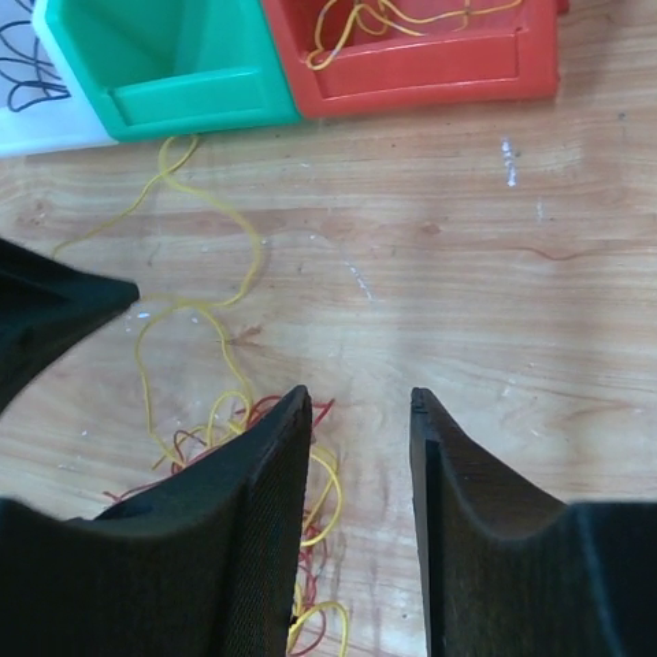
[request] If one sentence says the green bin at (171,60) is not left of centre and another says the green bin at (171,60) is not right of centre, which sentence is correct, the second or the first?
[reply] the second
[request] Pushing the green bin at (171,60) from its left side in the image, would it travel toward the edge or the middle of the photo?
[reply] the middle
